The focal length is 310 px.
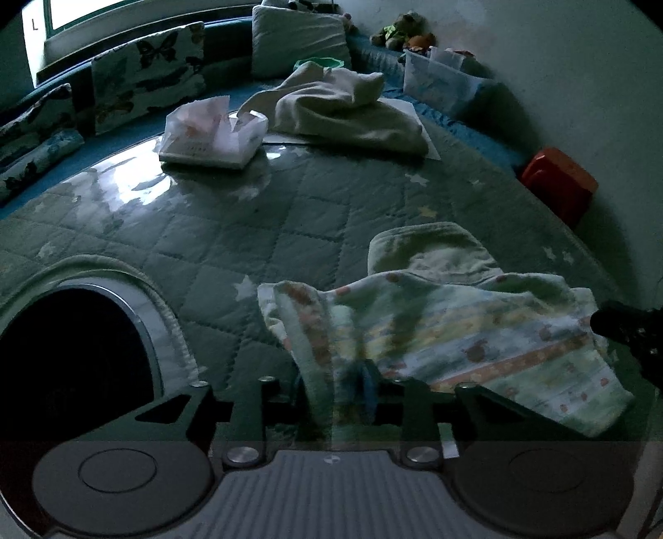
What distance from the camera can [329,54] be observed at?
137.4 cm

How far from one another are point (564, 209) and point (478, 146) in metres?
0.43

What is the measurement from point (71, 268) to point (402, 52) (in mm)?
1835

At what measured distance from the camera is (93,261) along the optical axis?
8.89 inches

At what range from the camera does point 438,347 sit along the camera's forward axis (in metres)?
0.19

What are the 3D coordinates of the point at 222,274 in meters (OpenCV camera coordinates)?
(-0.088, -0.013, 0.232)

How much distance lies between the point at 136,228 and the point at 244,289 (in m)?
0.14

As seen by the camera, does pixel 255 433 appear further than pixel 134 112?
No

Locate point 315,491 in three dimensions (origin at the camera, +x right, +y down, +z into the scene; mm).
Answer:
(-3, 37, 48)

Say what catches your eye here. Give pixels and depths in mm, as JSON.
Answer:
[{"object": "quilted mat", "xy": [256, 232], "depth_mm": 261}, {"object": "patterned garment", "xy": [476, 331], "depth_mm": 195}]

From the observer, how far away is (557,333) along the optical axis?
0.667ft

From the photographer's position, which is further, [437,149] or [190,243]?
[437,149]

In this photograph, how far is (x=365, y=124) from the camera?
362mm

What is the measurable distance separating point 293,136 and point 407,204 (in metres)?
0.18

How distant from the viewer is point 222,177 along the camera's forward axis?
0.30m

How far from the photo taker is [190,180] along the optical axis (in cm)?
29.8

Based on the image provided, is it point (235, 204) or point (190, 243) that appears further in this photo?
point (235, 204)

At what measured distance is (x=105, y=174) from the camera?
0.30 meters
